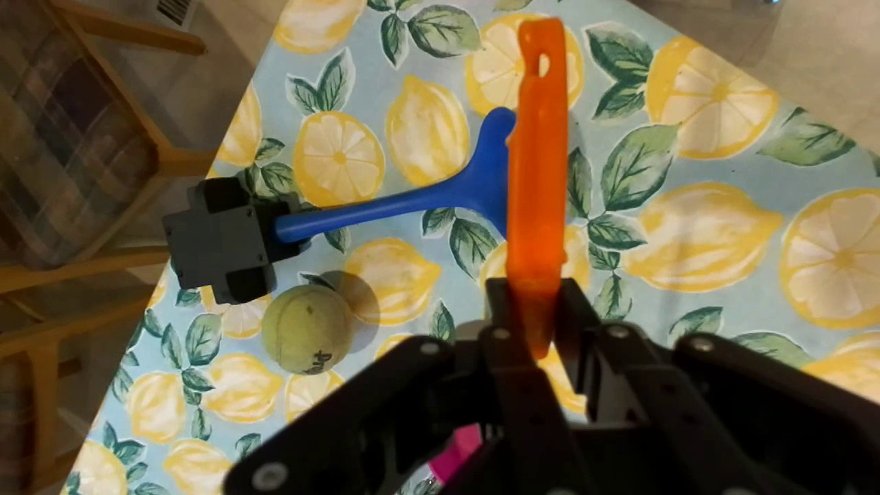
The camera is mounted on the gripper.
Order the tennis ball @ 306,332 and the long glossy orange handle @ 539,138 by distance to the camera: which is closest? the long glossy orange handle
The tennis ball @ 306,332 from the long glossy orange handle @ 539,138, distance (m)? 0.25 m
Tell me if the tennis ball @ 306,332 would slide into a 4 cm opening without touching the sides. no
